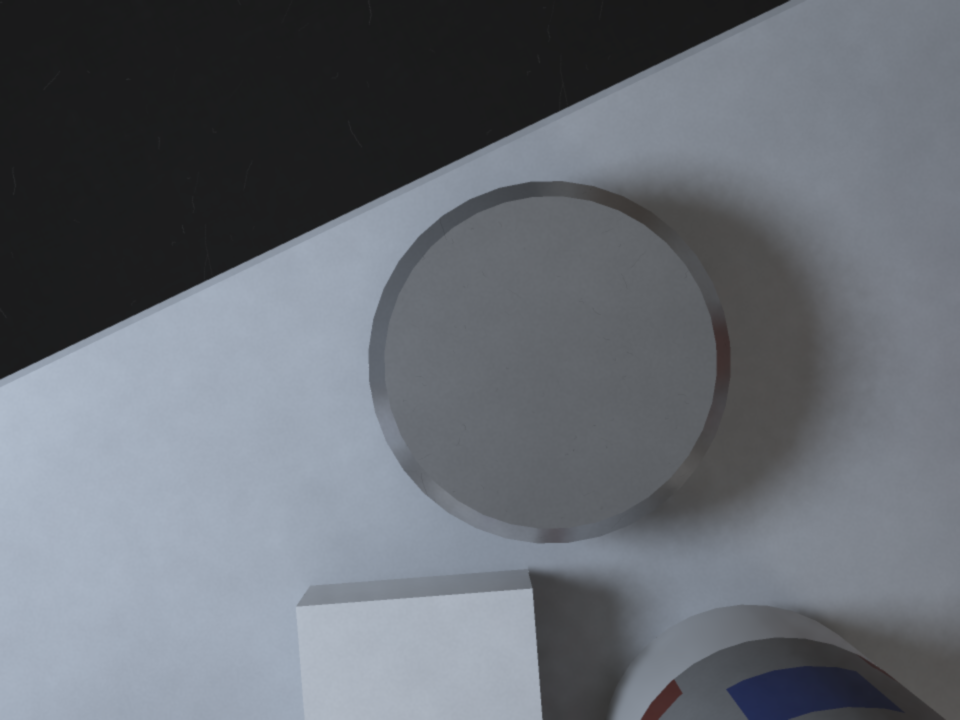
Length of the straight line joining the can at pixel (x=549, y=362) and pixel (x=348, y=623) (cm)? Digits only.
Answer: 7.8
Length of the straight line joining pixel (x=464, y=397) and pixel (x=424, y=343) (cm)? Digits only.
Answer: 1.6
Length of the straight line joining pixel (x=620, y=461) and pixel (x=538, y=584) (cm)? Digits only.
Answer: 5.2
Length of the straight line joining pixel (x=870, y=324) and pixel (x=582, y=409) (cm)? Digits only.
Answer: 8.7
